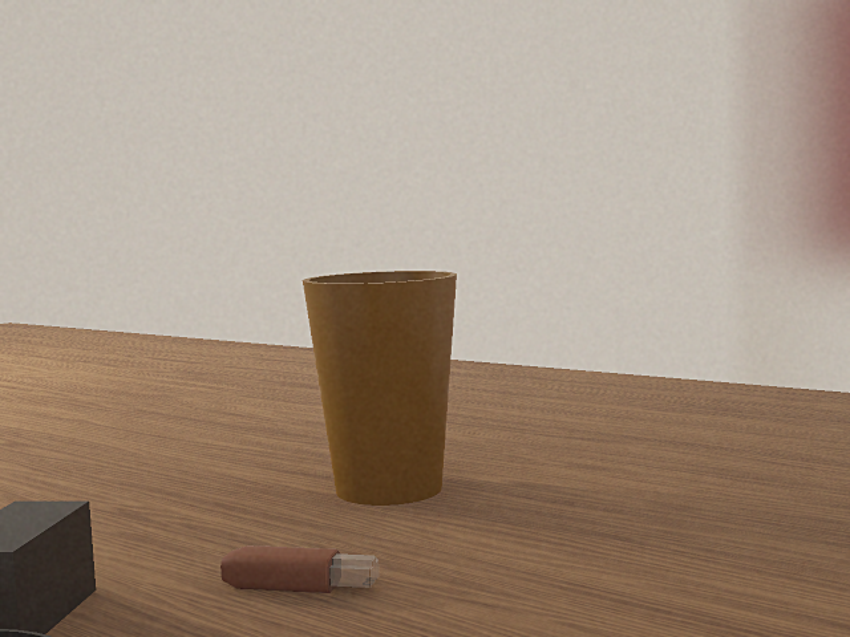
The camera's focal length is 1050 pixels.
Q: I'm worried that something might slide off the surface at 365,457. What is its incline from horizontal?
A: 84 deg
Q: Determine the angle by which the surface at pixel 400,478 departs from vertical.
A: 6 deg
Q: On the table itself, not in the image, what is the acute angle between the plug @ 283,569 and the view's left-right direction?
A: 13 deg
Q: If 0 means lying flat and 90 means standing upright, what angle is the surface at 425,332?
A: 84 deg
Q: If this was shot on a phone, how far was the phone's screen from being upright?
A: 7 deg
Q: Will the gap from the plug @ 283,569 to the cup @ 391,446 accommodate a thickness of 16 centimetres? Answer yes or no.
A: no
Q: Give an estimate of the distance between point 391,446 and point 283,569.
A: 11 centimetres
